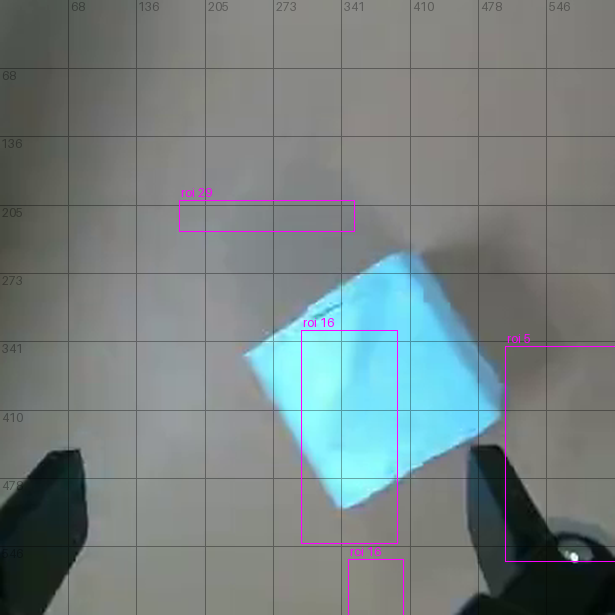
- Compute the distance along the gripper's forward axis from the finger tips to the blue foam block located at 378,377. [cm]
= 5.0
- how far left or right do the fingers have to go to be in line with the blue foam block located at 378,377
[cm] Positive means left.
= -2.8
